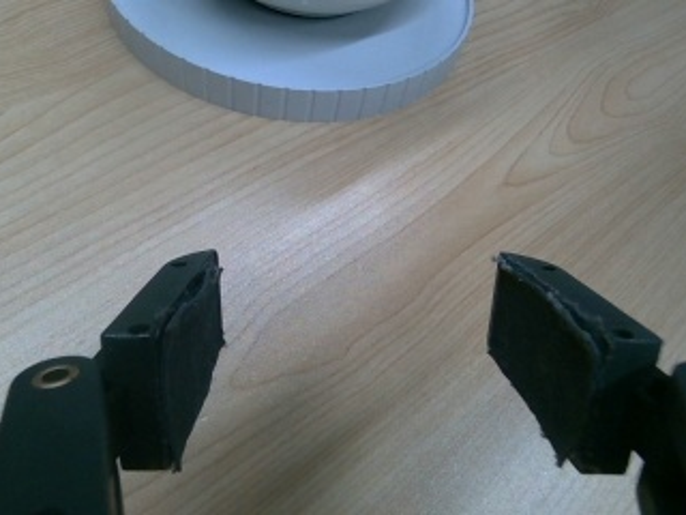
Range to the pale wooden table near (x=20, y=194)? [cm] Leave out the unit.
14.4
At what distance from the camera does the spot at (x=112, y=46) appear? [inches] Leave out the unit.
7.3
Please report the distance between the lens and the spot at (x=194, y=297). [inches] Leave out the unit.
3.2
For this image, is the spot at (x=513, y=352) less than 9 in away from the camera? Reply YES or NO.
YES
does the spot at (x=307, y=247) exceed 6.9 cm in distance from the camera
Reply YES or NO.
YES
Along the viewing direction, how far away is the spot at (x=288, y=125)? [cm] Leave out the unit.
18.1
